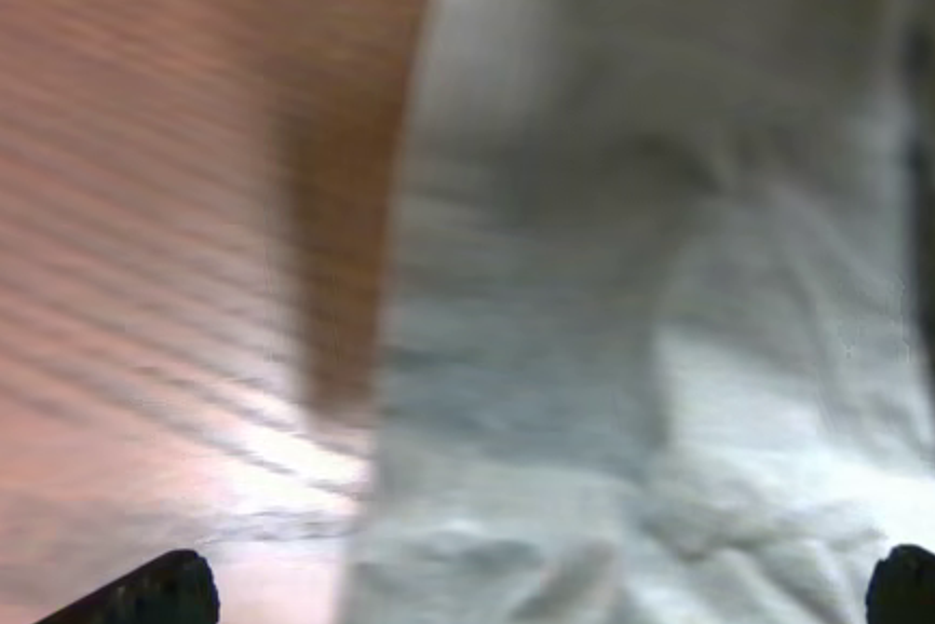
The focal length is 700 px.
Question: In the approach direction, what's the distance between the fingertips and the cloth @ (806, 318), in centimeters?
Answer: approx. 8.3 cm

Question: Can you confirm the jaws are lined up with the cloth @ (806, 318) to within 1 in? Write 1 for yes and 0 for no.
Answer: 0

